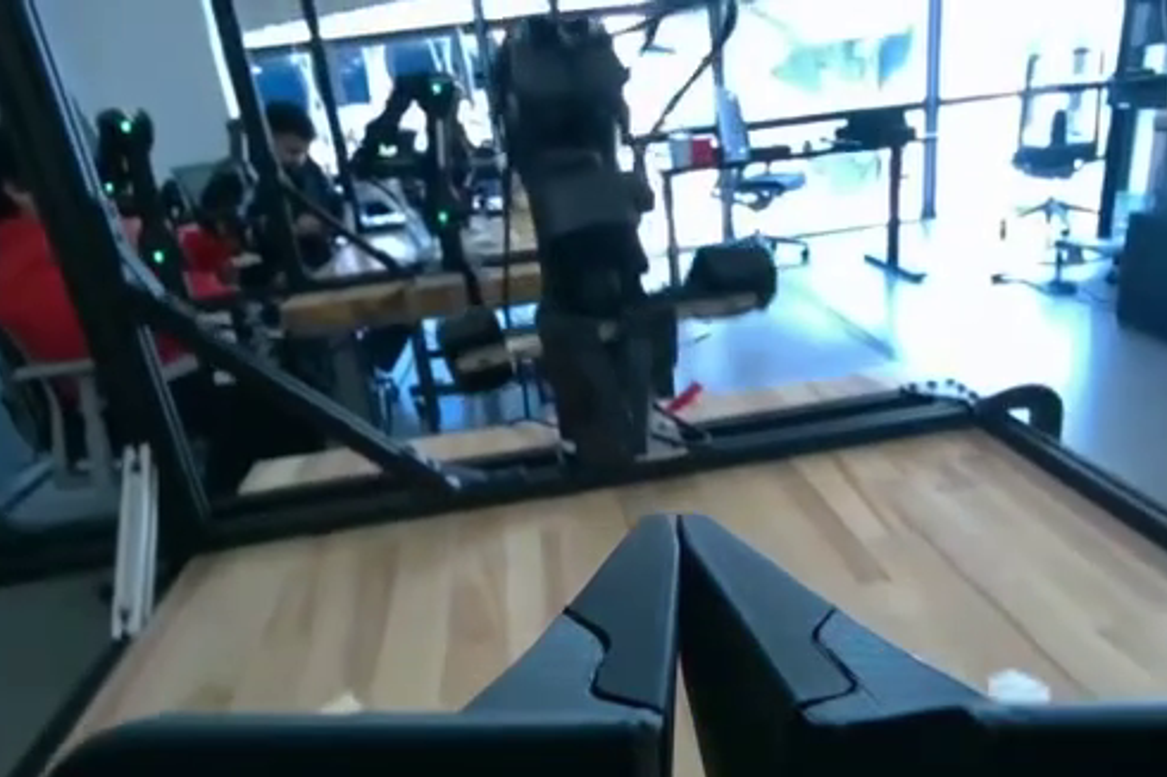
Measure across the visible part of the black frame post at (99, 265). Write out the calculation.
True size ~ 5.1 cm
Edge pixels: (65, 279), (134, 253)
Size in pixels = sqrt((134 - 65)**2 + (279 - 253)**2) = 74 px
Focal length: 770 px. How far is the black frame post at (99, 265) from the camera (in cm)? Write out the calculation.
Distance from the camera = focal length * true size / size in pixels = 770 * 5.1 / 74 = 53.1 cm
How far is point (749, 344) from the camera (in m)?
3.430
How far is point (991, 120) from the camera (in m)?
4.362
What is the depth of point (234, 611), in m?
0.578
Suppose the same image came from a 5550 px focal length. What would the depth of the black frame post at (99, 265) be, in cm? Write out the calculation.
Distance from the camera = focal length * true size / size in pixels = 5550 * 5.1 / 74 = 382.5 cm
